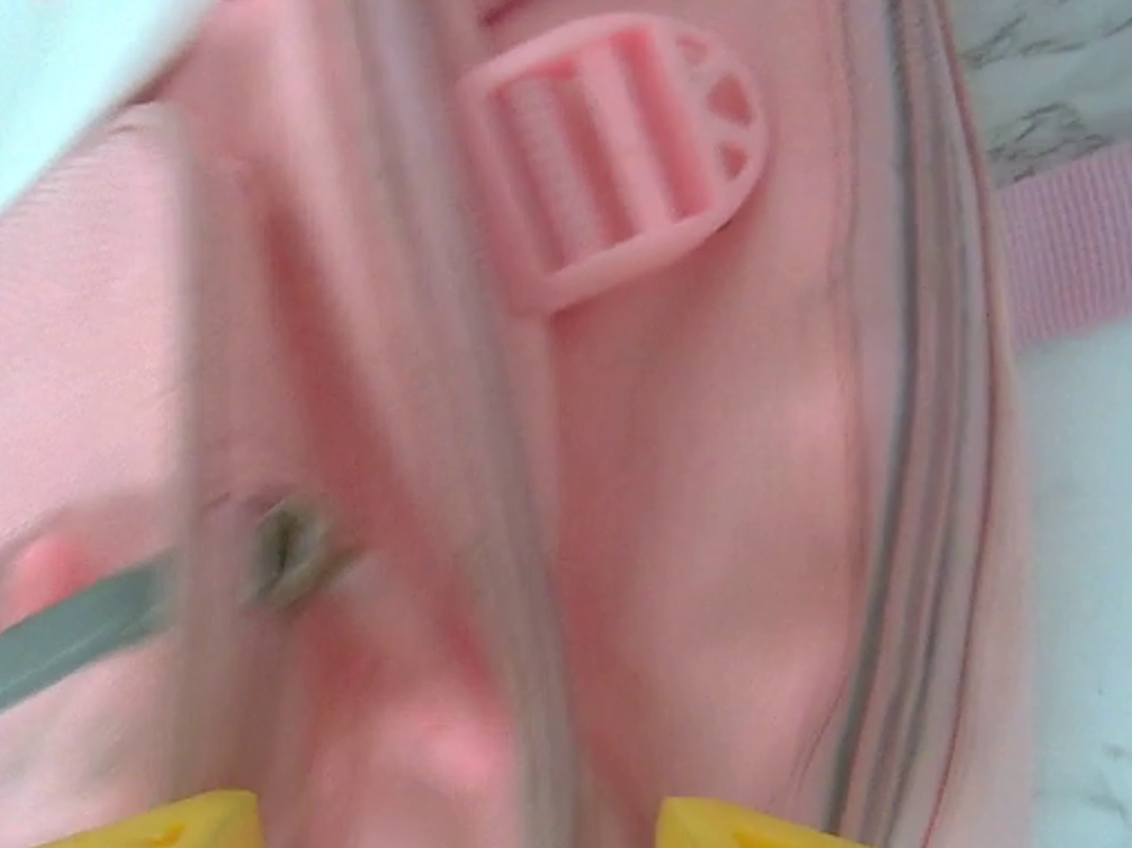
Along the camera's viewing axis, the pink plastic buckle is 12.6 cm out.
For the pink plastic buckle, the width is 4.1 cm.
